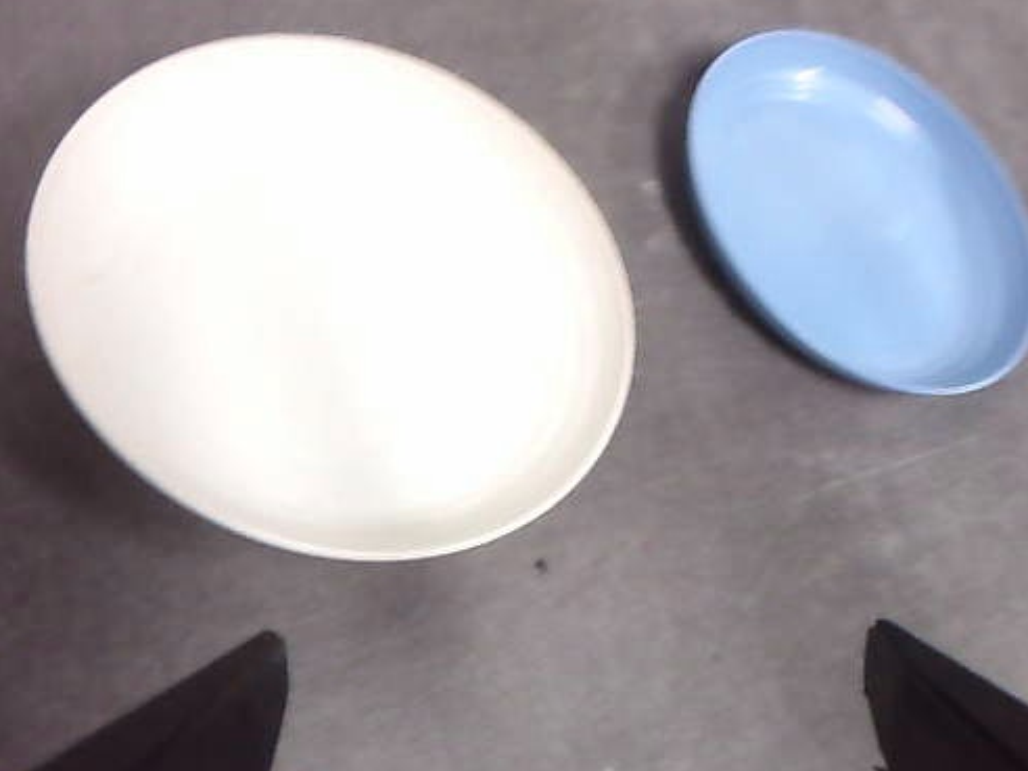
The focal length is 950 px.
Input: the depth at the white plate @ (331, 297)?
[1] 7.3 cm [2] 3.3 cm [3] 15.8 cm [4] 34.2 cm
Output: 4
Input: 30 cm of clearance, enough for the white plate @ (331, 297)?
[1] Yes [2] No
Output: 1
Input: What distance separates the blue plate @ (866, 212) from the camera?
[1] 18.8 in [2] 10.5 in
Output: 1
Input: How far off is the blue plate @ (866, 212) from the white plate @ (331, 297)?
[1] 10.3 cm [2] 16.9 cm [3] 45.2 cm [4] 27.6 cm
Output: 4
